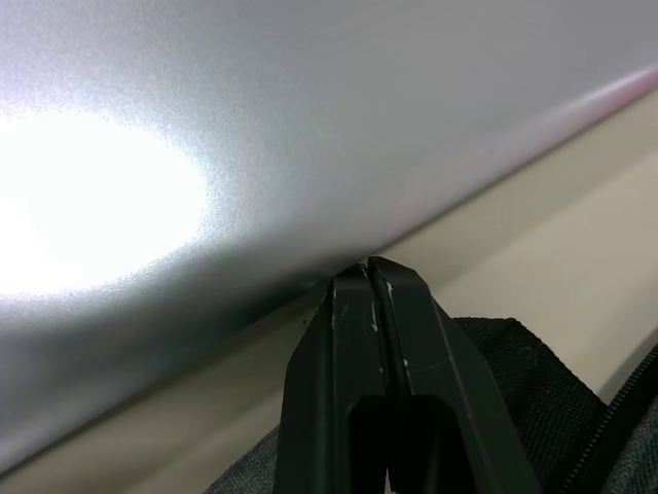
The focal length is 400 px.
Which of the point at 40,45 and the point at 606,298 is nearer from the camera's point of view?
the point at 40,45

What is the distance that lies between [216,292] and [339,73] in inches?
2.01

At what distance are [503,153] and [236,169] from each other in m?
0.073

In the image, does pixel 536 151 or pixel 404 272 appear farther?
pixel 536 151

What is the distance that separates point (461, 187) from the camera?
105mm

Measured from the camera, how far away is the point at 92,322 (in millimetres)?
73

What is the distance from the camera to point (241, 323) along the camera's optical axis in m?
0.083

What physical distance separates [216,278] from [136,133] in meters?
0.031

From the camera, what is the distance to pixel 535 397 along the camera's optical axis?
0.331 ft

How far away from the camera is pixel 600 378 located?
0.098 m

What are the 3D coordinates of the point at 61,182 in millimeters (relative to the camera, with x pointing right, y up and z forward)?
(-48, 10, 71)

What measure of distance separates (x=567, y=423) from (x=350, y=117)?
93mm

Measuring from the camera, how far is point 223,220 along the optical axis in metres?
0.077

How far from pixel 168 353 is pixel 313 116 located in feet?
0.183

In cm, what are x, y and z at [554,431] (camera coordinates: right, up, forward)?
(5.6, -4.8, 10.0)

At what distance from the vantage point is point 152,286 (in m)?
0.075

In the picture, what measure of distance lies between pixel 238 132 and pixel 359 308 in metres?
0.041

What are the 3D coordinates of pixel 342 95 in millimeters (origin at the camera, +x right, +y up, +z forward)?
(3, 31, 84)

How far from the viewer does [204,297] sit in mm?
78

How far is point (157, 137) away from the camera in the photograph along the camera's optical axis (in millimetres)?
75
